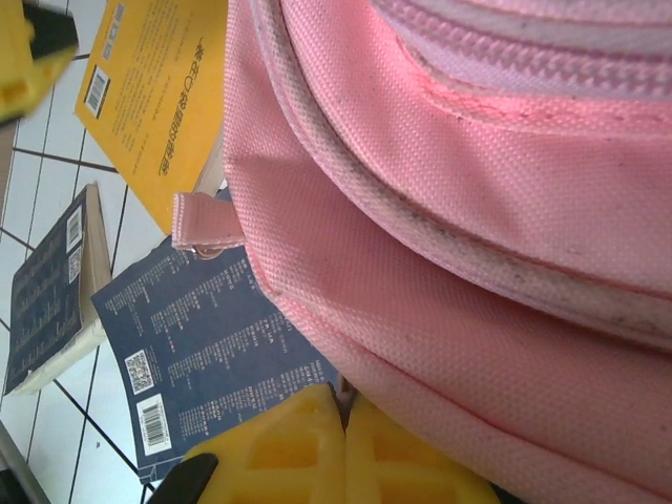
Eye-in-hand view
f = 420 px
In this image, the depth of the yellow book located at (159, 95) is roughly two hundred seventy-three millimetres.
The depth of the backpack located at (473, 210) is sixty-three millimetres.
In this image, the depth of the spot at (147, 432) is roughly two hundred sixty-three millimetres.
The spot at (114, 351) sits two hundred eighty-three millimetres from the camera.
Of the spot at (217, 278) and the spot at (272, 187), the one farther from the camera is the spot at (217, 278).
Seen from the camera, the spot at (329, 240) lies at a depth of seventy millimetres.
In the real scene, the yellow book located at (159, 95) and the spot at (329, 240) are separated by two hundred fifty-six millimetres, point to point.
